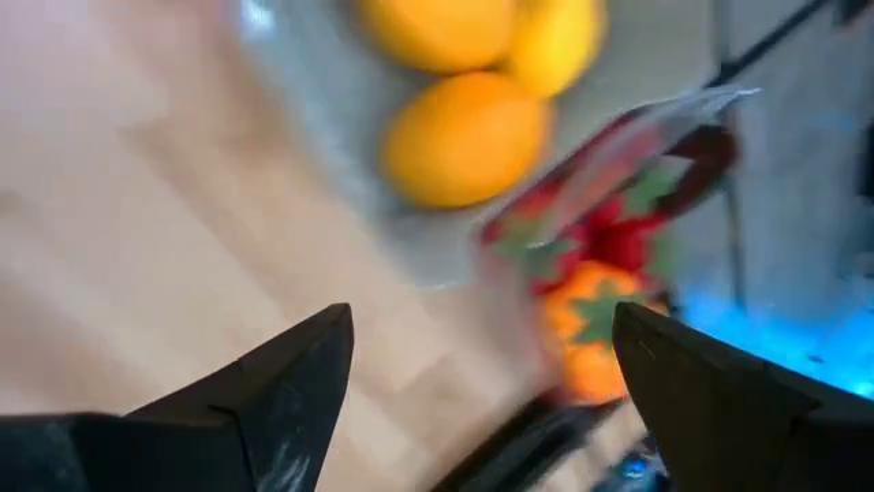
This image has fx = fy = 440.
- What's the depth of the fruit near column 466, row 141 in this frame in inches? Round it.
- 8 in
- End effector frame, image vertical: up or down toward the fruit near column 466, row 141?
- Up
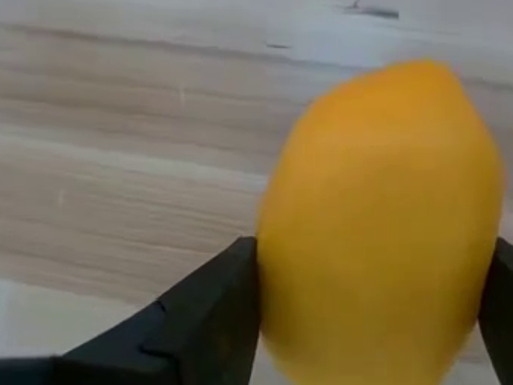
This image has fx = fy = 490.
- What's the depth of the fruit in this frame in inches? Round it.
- 4 in
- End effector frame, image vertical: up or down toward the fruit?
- Up
